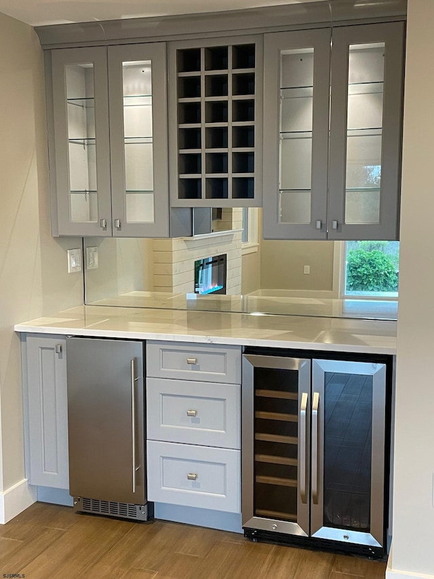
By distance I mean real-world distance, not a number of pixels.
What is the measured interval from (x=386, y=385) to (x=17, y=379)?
5.75ft

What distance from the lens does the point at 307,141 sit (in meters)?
3.05

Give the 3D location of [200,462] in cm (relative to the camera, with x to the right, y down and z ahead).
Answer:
(-8, 79, 300)

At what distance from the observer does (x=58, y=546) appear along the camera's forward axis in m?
2.94

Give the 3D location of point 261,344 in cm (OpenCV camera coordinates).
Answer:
(19, 23, 281)

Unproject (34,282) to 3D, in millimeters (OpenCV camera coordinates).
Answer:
(-925, -38, 3334)

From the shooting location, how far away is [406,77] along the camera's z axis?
90.4 inches

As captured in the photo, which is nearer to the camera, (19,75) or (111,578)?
(111,578)

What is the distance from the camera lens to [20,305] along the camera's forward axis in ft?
10.6

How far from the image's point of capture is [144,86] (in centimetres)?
324

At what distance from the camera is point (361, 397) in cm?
272

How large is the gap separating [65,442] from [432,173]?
2095mm

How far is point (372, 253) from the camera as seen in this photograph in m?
3.20

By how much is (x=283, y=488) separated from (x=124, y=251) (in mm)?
1580

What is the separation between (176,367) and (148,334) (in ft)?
0.65

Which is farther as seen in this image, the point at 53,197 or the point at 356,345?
the point at 53,197

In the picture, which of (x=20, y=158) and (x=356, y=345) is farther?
(x=20, y=158)

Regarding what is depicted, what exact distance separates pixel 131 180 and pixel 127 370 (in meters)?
0.97

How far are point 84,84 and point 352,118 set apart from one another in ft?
4.46

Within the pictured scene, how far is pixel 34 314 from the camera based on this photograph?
3.35 meters

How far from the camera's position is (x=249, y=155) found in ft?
10.8
